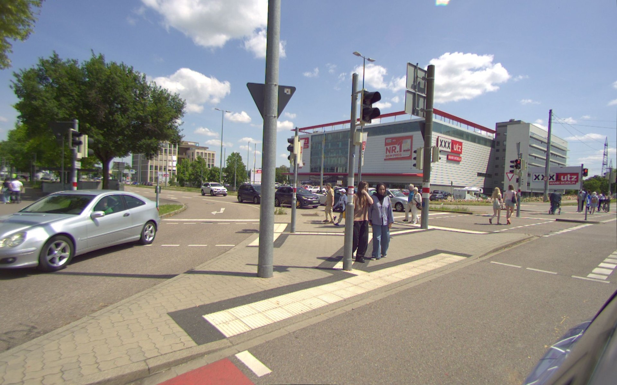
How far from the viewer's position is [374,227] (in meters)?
6.95

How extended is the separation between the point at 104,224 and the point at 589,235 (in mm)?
14298

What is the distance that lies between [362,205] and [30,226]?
6.14 m

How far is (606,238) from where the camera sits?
9.94 metres

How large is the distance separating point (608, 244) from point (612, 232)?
357cm

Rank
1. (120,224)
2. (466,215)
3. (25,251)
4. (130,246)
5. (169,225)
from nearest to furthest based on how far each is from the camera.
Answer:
(25,251) < (120,224) < (130,246) < (169,225) < (466,215)

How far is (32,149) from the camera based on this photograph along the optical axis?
5078 cm

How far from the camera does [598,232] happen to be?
11280 mm

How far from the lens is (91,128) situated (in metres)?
21.9

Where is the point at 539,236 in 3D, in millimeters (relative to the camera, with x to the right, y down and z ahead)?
(7416, 1460, 10075)

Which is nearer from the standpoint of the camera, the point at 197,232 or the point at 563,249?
the point at 563,249

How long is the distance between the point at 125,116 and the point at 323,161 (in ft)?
149

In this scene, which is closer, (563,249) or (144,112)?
(563,249)

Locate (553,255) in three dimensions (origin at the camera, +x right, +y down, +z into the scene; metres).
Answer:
(5.70, 1.47, 7.29)

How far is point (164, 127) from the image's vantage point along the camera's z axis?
87.6ft

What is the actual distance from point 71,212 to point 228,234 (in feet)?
14.7

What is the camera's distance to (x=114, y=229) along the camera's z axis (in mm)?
7058

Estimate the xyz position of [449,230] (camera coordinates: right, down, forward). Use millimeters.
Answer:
(5301, 1480, 11655)

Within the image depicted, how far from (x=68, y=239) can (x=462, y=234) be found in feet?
35.1

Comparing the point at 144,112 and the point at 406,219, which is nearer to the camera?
the point at 406,219

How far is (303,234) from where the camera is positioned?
33.4 feet

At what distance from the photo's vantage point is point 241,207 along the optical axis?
879 inches

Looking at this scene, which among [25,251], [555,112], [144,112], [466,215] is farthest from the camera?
[555,112]
